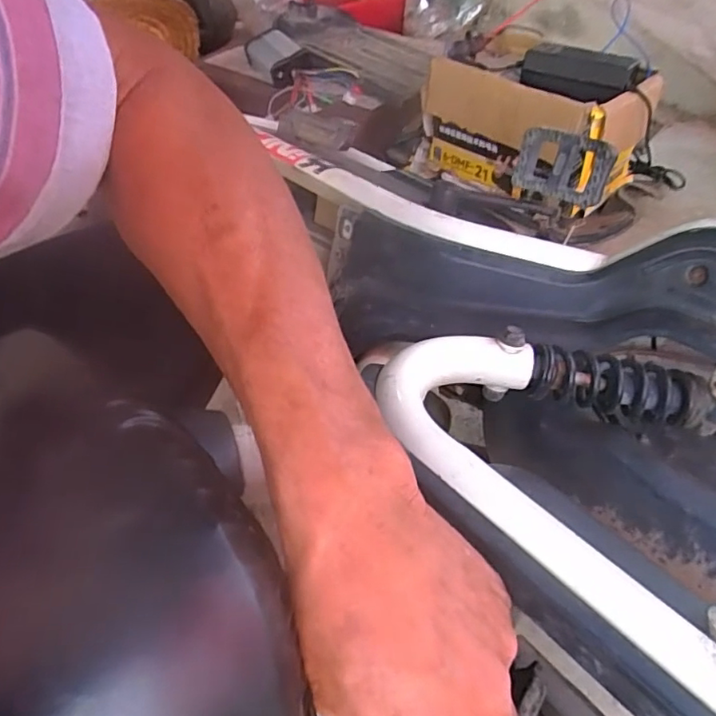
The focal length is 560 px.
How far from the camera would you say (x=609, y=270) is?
455 millimetres

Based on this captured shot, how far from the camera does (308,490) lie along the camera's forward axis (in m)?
0.207

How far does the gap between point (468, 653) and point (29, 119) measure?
0.257m

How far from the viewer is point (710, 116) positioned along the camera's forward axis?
1253mm

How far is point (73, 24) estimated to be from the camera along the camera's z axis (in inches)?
8.76

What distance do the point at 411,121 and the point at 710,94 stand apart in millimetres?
681

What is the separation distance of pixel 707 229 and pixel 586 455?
7.66 inches

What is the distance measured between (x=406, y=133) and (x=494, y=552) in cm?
110.8

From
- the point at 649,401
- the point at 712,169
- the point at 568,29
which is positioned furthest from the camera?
the point at 568,29

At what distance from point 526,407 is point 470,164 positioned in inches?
28.31

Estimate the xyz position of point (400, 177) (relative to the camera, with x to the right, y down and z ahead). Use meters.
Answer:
(0.047, -0.199, 0.613)

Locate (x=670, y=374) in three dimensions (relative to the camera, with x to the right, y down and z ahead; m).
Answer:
(0.234, 0.012, 0.417)

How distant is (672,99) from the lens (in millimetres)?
1270

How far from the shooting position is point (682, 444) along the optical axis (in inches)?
17.20

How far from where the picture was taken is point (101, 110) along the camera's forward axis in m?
0.230

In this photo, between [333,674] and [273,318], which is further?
[273,318]

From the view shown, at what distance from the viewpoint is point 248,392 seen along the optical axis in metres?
0.222

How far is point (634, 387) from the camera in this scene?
40.9 cm

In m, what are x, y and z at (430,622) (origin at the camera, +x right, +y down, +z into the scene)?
(0.026, 0.094, 0.199)

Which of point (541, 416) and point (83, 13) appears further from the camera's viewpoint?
point (541, 416)

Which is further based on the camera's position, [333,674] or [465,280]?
[465,280]

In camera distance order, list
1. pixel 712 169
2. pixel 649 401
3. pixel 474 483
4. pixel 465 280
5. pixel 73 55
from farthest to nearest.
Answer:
1. pixel 712 169
2. pixel 465 280
3. pixel 649 401
4. pixel 474 483
5. pixel 73 55

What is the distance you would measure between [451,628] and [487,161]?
3.056 feet
